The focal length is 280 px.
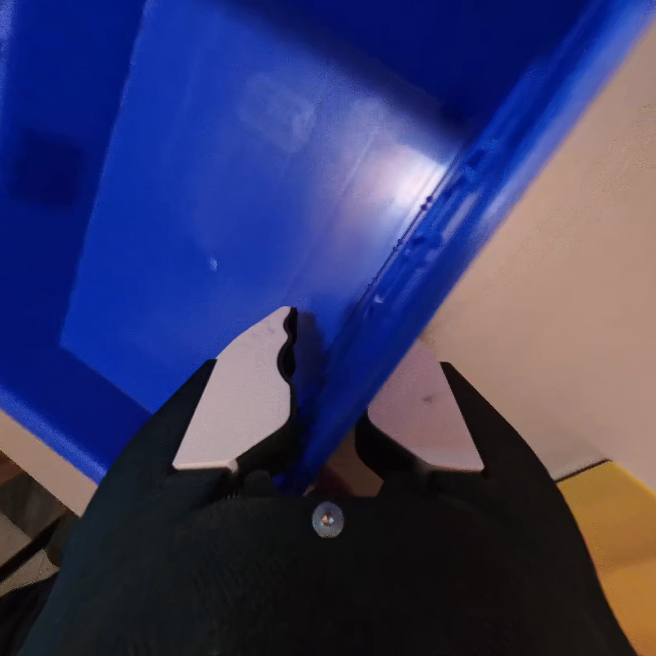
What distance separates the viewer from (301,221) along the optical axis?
154 mm

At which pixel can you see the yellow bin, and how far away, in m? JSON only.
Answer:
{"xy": [610, 515], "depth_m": 0.131}

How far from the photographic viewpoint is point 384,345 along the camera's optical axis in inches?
2.69

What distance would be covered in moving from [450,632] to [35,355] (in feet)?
0.917

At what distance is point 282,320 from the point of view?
11.4cm

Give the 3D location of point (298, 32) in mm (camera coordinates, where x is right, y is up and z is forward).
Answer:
(-14, 142, 133)

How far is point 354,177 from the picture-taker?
0.142m

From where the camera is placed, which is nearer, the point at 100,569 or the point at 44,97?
the point at 100,569

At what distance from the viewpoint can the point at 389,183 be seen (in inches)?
5.45

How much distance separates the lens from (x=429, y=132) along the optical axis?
12.9cm

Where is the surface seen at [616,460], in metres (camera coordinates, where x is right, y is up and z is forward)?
(0.150, -0.069, 0.144)

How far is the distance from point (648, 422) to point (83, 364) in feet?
1.175

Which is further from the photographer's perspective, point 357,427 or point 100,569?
point 357,427

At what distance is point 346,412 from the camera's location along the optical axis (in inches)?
2.90

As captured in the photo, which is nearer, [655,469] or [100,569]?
[100,569]

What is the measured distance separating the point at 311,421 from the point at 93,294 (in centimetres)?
20.9

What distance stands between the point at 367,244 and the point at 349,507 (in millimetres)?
126

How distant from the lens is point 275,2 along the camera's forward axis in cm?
13.3
